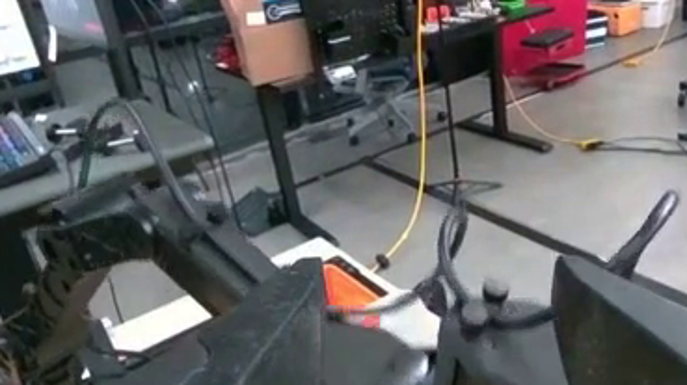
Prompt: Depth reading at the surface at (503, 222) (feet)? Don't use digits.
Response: nine feet

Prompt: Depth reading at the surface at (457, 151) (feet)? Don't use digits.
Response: eleven feet

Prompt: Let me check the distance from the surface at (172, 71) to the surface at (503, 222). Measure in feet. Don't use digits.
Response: seven feet

